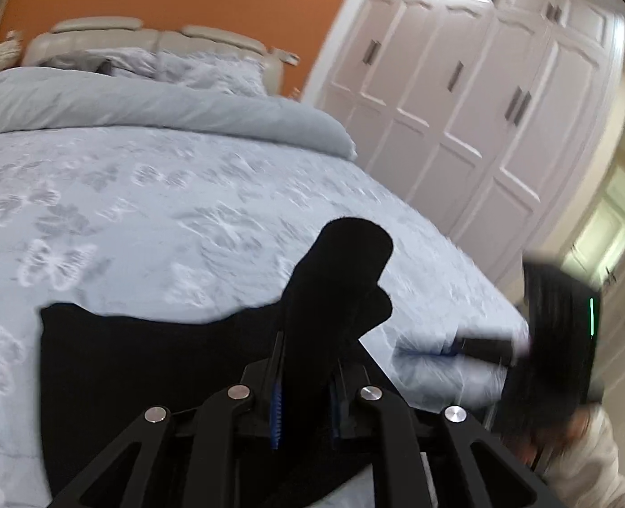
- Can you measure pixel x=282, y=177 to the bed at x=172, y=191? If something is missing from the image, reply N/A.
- 32.2 centimeters.
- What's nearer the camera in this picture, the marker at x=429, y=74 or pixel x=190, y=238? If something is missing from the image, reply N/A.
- N/A
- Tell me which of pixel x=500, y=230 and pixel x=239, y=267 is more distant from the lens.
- Pixel x=500, y=230.
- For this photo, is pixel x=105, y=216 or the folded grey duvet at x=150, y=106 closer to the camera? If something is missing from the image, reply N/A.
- Pixel x=105, y=216.
